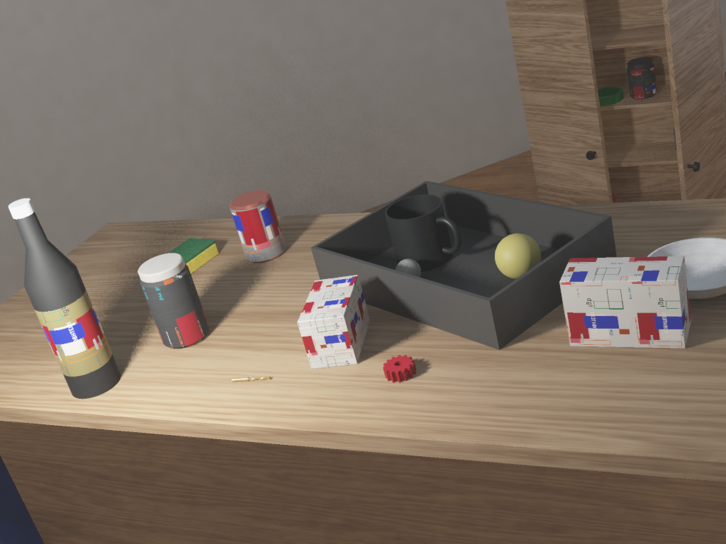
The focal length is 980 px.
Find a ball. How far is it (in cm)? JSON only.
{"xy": [517, 255], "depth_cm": 140.0}
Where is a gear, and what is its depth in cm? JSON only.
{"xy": [399, 368], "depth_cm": 127.6}
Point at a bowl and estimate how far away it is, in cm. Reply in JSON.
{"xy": [700, 264], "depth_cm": 134.7}
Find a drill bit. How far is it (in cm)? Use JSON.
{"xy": [249, 378], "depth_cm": 136.6}
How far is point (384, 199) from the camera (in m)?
4.137
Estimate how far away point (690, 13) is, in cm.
253.3
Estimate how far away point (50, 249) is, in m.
1.359
